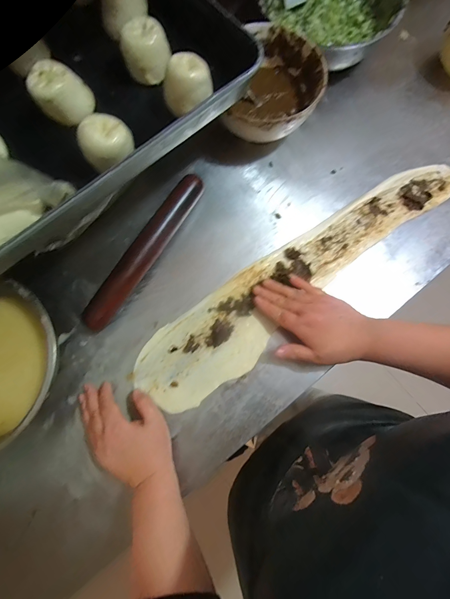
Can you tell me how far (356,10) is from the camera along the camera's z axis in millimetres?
533

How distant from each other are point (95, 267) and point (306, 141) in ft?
1.331

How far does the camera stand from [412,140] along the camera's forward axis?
506 millimetres

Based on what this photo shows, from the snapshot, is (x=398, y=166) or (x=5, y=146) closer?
(x=5, y=146)

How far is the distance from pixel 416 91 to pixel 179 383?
659 mm

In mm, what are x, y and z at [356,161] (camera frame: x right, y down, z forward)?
(221, -232, 491)

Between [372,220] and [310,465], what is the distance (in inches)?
14.60

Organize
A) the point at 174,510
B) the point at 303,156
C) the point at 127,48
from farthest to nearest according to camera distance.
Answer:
the point at 303,156 > the point at 127,48 > the point at 174,510

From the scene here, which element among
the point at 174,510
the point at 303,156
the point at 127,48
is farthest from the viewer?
the point at 303,156

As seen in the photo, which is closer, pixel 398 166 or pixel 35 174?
pixel 35 174

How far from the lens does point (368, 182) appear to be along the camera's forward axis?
1.608 feet

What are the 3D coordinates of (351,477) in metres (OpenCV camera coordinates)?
(0.097, 0.137, 0.224)

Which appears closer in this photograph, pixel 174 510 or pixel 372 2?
pixel 174 510

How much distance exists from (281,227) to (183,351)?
0.245m

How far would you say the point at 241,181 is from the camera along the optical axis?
0.486m

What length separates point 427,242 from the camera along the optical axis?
0.466 meters

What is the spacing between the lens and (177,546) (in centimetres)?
30.3

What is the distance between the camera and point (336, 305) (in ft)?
1.261

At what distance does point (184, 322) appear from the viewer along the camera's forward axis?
43.4 cm

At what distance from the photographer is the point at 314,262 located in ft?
1.471

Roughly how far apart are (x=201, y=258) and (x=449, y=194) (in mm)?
416

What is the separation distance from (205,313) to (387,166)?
39.8 centimetres

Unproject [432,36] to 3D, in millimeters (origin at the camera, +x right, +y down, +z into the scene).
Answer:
(392, -498, 552)
